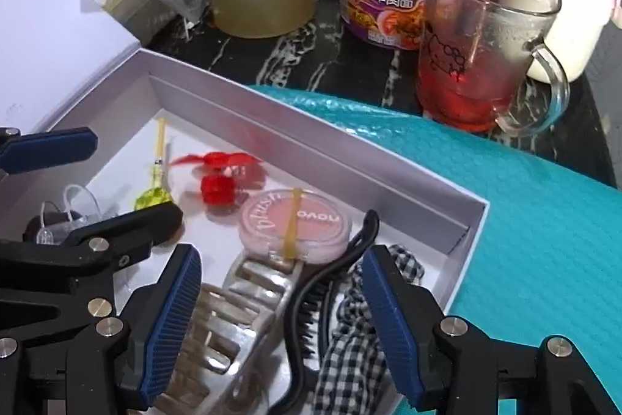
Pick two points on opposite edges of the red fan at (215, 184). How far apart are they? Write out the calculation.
Physical size ≈ 3.0 cm
Endpoints: (215, 151), (215, 206)
Size in pixels = 206 - 151 = 55 px
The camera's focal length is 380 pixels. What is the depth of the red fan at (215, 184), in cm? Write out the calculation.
Distance from the camera = focal length * physical size / size in pixels = 380 * 3.0 / 55 = 20.7 cm
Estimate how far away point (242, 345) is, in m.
0.12
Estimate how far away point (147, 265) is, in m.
0.19
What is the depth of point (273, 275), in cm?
15.8
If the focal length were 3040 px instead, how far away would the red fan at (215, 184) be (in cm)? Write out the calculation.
Distance from the camera = focal length * physical size / size in pixels = 3040 * 3.0 / 55 = 165.8 cm
